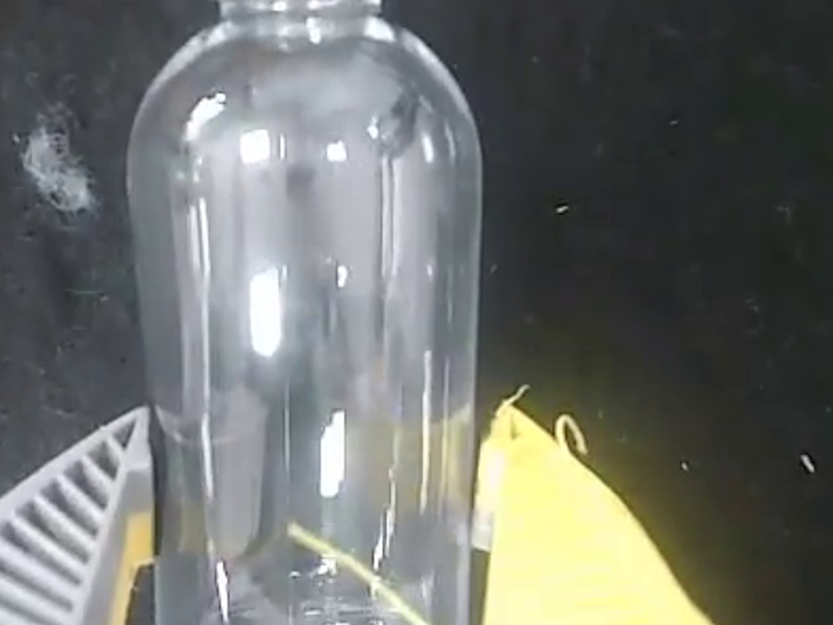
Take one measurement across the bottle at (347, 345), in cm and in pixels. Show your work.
Physical size ≈ 4.1 cm
Opposite edges: (145, 345), (474, 345)
Size in the image = 474 - 145 = 329 px
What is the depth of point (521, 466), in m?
0.115
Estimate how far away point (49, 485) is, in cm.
11.1
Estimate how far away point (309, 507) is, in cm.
11.4
